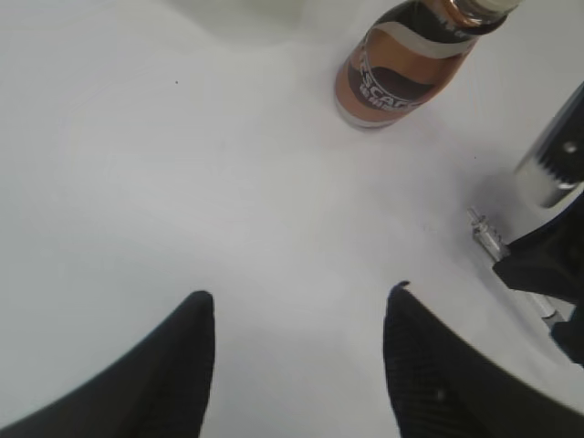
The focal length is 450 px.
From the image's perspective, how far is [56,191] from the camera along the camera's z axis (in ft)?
0.955

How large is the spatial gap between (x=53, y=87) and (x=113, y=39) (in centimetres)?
5.1

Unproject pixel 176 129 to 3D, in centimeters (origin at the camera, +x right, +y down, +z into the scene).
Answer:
(-8.0, -5.2, 31.1)

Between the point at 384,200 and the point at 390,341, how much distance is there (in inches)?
9.15

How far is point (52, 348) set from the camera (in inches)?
11.08

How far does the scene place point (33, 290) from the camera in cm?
28.3

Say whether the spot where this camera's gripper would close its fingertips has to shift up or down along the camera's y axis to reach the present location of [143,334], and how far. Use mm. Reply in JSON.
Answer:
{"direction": "down", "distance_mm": 53}

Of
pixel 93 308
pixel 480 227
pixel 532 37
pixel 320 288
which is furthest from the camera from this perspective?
pixel 532 37

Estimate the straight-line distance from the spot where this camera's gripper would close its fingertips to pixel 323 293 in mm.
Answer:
204

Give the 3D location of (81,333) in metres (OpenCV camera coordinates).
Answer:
(-0.133, 0.082, 0.286)

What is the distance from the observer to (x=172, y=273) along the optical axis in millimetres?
301

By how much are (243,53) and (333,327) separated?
207mm

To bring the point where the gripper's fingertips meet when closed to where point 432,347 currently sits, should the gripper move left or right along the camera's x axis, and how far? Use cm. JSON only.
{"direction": "right", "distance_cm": 2.5}

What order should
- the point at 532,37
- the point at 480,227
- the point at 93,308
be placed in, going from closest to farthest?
the point at 93,308 < the point at 480,227 < the point at 532,37

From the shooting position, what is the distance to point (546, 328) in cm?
35.5

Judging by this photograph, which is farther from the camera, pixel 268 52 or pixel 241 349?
pixel 268 52

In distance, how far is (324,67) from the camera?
0.338 metres

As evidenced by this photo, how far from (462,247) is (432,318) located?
265mm

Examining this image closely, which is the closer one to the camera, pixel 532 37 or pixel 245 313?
pixel 245 313

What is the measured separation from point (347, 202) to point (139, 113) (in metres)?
0.159

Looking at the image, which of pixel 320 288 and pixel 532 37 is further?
pixel 532 37

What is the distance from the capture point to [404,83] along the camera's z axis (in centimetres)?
25.8

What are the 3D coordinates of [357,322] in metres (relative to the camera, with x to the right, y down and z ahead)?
(0.047, 0.085, 0.323)

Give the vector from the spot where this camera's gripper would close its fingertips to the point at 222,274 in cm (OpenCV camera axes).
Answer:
(-5.0, 1.6, 18.7)

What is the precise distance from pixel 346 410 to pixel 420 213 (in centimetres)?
15.1

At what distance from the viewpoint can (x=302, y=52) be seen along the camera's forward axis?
1.103 feet

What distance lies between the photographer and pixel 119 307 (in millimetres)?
292
